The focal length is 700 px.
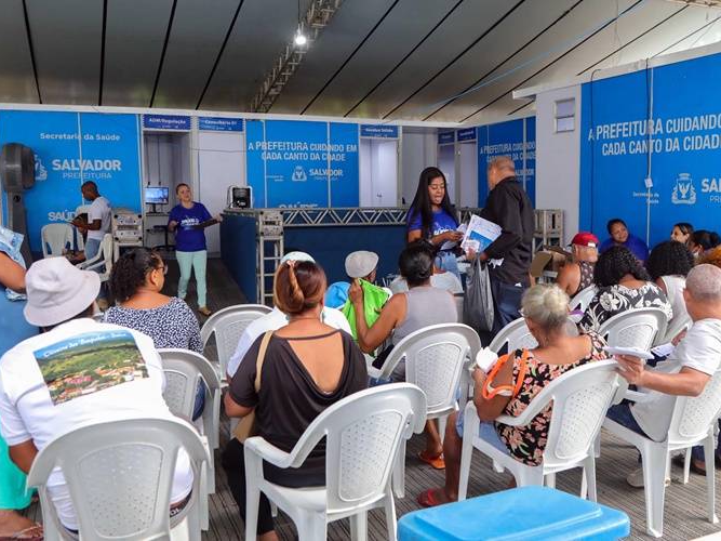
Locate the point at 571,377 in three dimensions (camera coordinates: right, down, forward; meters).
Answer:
(0.73, 0.37, 2.38)

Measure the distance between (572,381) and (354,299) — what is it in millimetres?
1287

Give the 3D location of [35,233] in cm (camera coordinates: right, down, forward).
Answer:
(-471, -54, 1038)

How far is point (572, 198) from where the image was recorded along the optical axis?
8.34 meters

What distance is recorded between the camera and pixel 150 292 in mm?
3032

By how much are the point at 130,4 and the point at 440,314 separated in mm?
8315

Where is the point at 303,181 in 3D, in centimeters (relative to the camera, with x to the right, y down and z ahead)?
(-97, -151, 1193)

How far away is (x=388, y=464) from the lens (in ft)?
7.47

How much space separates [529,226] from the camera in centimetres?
440

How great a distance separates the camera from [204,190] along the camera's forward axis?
1148 cm

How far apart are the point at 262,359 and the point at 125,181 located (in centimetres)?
926

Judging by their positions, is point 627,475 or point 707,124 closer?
point 627,475

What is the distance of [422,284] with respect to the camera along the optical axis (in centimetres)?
343

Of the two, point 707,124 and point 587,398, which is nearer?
point 587,398

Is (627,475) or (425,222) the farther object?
(425,222)

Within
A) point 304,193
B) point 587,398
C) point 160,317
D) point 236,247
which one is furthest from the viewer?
point 304,193

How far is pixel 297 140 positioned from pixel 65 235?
3963 mm

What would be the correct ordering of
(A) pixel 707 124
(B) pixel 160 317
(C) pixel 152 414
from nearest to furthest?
(C) pixel 152 414
(B) pixel 160 317
(A) pixel 707 124

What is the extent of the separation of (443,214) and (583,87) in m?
4.14

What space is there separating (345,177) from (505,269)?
8133 millimetres

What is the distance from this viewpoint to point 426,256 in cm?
337

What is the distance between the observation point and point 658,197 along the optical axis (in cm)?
703

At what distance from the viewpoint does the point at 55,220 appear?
10443 millimetres
